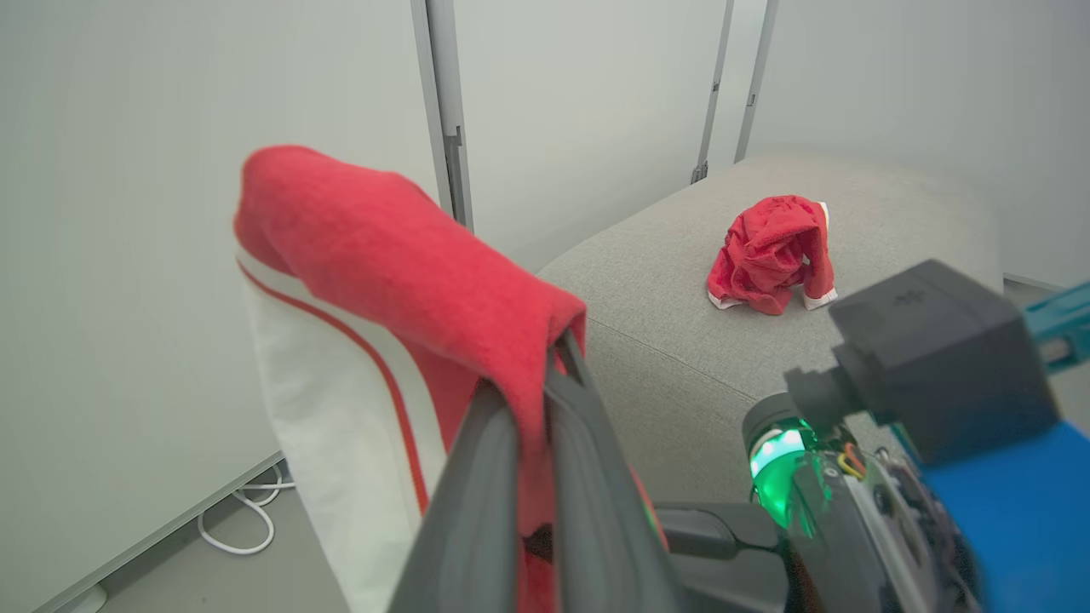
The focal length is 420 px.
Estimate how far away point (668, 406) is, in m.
0.452
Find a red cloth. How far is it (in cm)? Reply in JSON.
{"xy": [777, 232], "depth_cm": 42.6}
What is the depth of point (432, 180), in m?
0.724
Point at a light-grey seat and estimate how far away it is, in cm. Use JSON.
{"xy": [686, 358], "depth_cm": 44.9}
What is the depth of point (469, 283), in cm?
8.2
